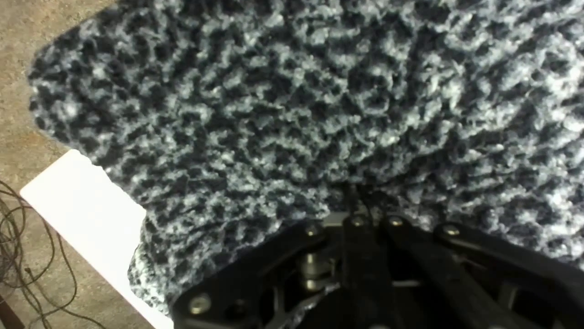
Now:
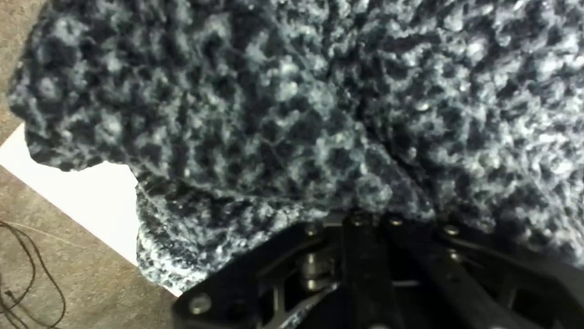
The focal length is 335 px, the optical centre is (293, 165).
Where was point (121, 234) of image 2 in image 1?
[120, 274]
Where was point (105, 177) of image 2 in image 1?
[112, 222]
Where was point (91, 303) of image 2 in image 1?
[100, 292]
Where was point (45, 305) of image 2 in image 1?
[58, 286]
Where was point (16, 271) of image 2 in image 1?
[37, 251]
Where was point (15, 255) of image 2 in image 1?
[39, 236]
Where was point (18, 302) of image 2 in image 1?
[34, 280]
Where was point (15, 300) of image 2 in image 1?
[33, 277]
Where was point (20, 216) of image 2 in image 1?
hidden
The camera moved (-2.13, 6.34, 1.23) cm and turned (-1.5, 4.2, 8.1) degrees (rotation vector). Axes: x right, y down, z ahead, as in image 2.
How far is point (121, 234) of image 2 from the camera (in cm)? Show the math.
Same point in image 1: (120, 274)
Lens distortion: small
Without the rotation = (120, 274) rotated by (1.5, -4.2, -8.1) degrees = (107, 294)
Disparity in y = 294 - 234 = 60 px
Pixels from centre = 294 - 165 = 129 px
Depth = (focal length × move down - pixels from centre × move ahead) / disparity = (335 × 6.34 - 129 × 1.23) / 60 = (2123.9 - 158.67) / 60 = 1965.23 / 60 = 32.8 cm
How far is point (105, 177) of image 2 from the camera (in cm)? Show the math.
Same point in image 1: (112, 222)
Lens distortion: small
Without the rotation = (112, 222) rotated by (1.5, -4.2, -8.1) degrees = (90, 243)
Disparity in y = 243 - 177 = 66 px
Pixels from centre = 243 - 165 = 78 px
Depth = (focal length × move down - pixels from centre × move ahead) / disparity = (335 × 6.34 - 78 × 1.23) / 66 = (2123.9 - 95.94) / 66 = 2027.96 / 66 = 30.7 cm
